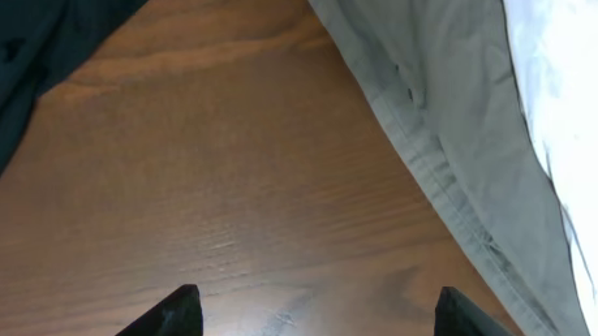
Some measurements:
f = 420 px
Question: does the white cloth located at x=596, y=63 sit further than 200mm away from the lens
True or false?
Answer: True.

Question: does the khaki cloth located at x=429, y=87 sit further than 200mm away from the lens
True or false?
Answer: True.

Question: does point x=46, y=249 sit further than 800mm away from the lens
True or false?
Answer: False.

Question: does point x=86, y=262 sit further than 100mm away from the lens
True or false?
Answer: True.

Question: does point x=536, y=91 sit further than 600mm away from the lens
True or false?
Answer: False.

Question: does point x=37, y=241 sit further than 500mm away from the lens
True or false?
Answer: False.

